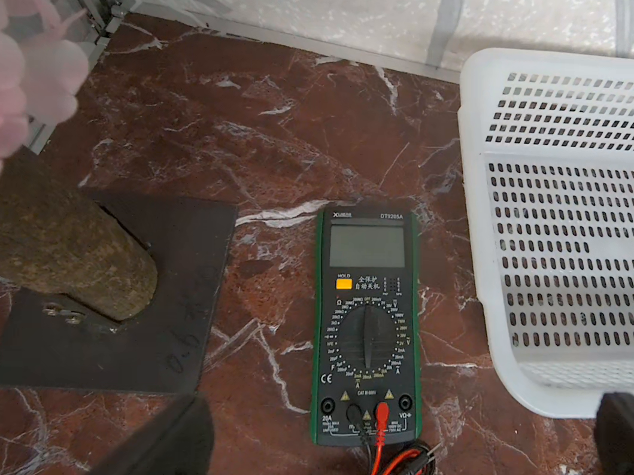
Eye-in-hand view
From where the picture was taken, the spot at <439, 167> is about 15 in away.
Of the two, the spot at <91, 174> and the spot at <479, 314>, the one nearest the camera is the spot at <479, 314>.
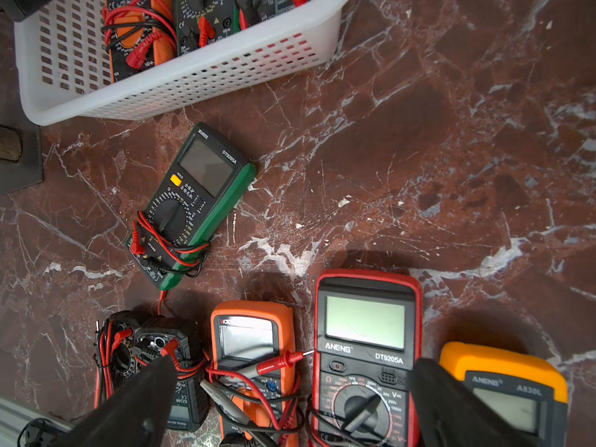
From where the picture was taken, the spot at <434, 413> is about 3 in away.
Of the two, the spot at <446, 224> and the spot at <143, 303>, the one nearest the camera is the spot at <446, 224>.
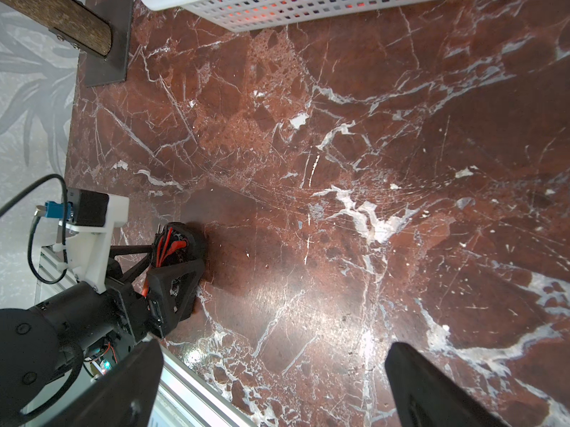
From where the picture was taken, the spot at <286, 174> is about 11 in away.
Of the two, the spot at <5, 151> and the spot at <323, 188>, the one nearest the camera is the spot at <323, 188>.
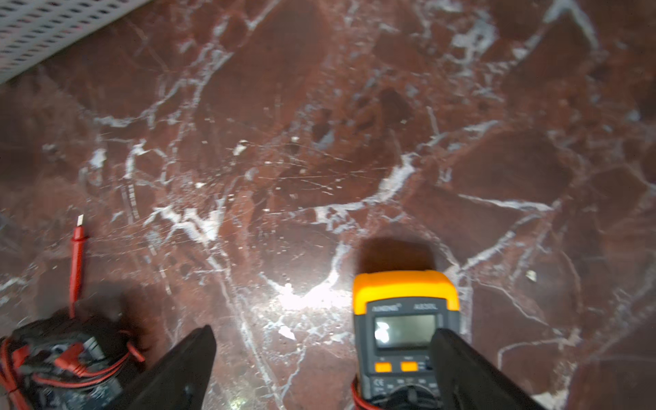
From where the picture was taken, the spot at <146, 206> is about 9 in away.
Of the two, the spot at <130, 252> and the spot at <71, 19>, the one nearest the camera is the spot at <71, 19>.
